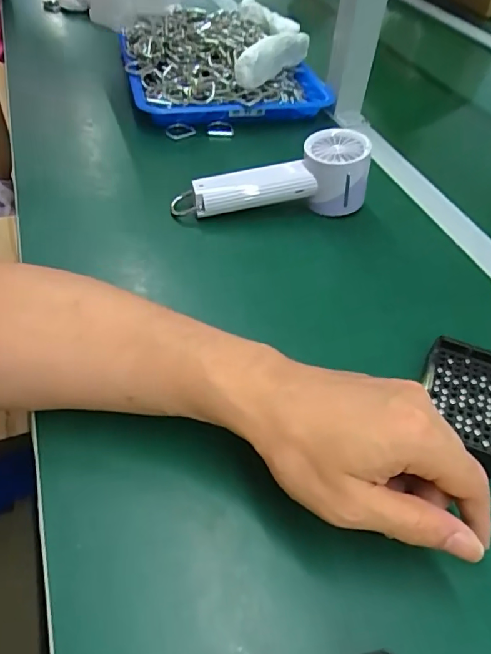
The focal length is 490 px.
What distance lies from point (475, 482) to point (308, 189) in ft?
1.048

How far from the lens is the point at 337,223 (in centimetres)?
50.4

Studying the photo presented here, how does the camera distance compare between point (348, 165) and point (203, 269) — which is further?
point (203, 269)

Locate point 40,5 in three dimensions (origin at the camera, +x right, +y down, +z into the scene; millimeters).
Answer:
(-376, -590, 902)

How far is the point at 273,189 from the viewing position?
18.62 inches

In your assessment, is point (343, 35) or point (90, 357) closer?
point (90, 357)

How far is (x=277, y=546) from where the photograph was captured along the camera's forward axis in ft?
0.889

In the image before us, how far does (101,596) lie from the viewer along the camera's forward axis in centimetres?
25.3

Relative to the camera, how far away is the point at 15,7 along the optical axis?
0.971 m

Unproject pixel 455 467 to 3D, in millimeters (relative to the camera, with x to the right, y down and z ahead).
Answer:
(101, 68, 237)

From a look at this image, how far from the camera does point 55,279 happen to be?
0.321 m

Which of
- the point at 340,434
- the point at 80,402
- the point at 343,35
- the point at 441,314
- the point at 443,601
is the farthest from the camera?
the point at 343,35

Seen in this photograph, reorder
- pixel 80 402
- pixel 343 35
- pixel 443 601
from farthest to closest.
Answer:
pixel 343 35 → pixel 80 402 → pixel 443 601

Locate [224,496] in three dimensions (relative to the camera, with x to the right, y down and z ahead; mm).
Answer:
(-12, 98, 286)

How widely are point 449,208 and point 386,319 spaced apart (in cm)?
13.2

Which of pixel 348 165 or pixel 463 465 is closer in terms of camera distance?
pixel 463 465

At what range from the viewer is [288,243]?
1.641 ft

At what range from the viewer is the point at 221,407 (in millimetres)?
260

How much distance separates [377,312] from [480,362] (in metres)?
0.177

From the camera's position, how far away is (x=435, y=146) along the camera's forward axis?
1.220m

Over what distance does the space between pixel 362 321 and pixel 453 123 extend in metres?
0.864

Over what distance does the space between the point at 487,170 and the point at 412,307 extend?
0.620 m

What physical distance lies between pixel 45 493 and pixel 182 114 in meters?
0.461
